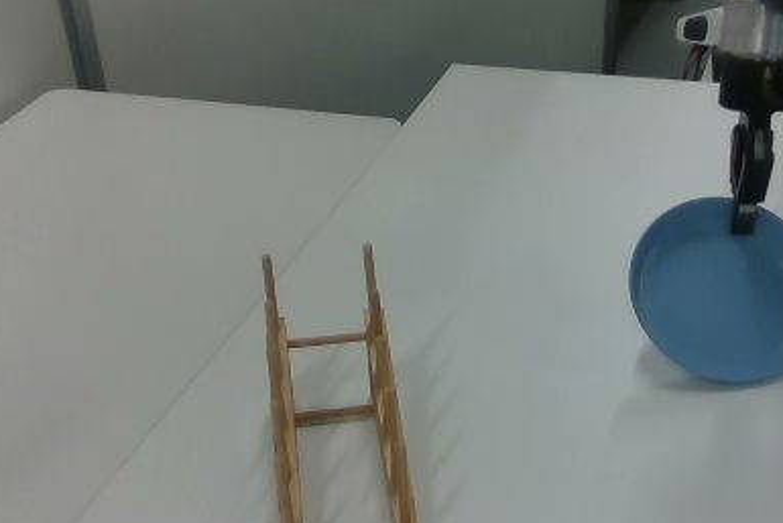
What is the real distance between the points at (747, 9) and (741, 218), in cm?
20.8
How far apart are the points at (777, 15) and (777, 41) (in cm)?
2.4
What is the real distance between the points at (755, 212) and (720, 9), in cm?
20.5
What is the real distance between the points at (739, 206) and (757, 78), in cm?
13.5
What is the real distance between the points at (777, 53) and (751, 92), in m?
0.042
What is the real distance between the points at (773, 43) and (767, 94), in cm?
4.9
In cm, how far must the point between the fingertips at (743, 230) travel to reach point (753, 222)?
2.3
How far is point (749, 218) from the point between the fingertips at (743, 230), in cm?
2.5
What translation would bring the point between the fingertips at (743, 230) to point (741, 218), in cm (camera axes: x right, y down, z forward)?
-0.9, -0.9, -2.2
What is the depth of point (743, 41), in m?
1.174
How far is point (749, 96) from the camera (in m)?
1.194
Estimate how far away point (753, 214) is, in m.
1.256
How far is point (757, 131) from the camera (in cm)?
120.4
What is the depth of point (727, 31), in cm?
118.8
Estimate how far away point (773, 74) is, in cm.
118.2
